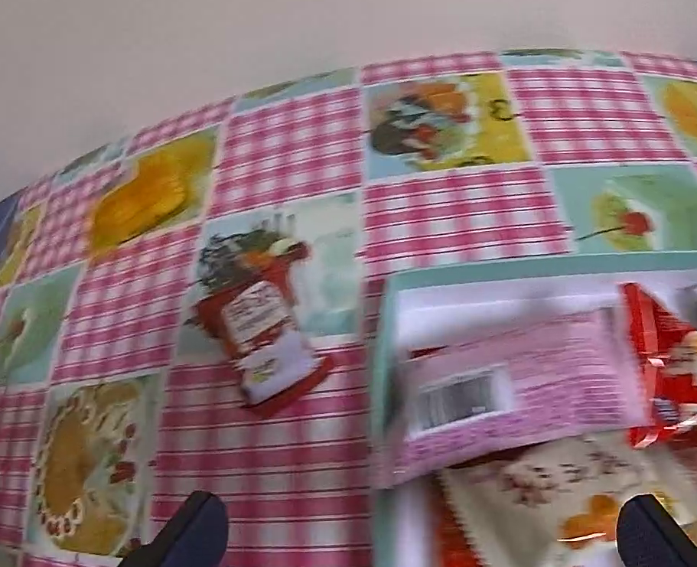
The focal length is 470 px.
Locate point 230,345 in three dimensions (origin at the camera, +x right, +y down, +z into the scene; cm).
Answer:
(-6.3, 3.2, 24.5)

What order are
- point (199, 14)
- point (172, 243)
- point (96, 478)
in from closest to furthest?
1. point (96, 478)
2. point (172, 243)
3. point (199, 14)

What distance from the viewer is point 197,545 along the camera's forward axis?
0.085 m

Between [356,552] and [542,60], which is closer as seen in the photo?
[356,552]

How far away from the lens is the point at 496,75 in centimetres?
37.0

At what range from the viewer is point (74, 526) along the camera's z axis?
230 millimetres

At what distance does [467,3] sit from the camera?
14.52 inches

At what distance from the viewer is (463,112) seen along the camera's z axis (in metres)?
0.353

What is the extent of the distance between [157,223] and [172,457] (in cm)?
20.6

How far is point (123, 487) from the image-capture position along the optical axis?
0.238 metres

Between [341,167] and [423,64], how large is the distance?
5.63 inches

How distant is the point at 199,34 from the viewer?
39.9 cm

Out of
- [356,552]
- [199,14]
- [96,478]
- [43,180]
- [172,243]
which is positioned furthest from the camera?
[43,180]

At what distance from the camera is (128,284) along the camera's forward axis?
1.121ft

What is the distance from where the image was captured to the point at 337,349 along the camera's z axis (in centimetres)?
25.7

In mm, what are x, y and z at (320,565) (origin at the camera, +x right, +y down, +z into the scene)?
(-16, 127, 188)

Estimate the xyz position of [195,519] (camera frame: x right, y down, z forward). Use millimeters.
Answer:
(-34, 48, 87)

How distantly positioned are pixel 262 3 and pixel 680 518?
0.474 metres

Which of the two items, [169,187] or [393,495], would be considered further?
[169,187]

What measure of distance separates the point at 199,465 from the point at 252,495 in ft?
0.127

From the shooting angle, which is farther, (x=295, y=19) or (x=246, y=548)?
(x=295, y=19)

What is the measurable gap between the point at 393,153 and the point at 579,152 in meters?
0.138

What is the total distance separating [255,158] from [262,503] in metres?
0.273
